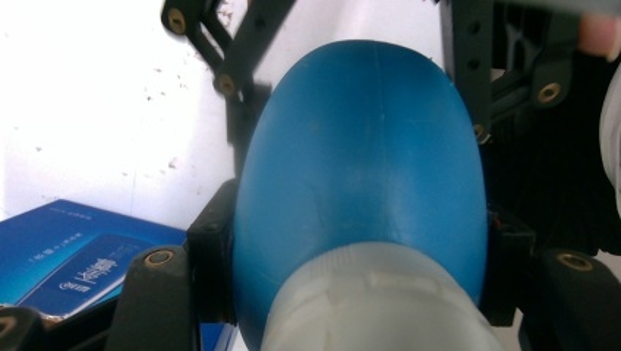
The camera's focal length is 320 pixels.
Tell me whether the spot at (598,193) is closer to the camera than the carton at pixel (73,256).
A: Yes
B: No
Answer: B
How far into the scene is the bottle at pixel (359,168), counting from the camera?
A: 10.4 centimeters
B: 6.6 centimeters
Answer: B
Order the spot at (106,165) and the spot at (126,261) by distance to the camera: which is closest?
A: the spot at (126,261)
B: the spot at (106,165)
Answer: A
